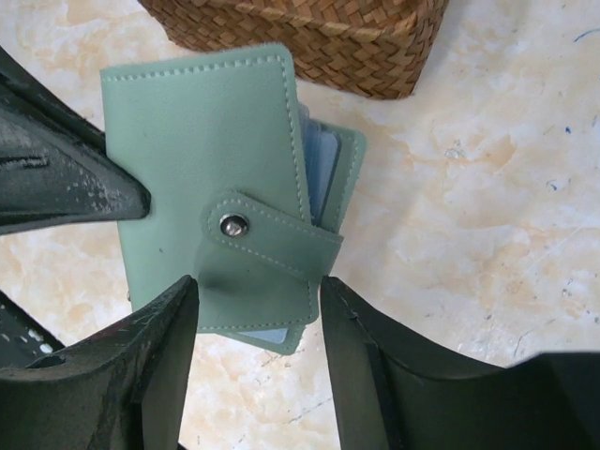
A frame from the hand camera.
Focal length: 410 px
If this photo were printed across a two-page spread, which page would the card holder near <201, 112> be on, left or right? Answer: left
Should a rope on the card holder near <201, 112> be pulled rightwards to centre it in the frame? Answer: yes
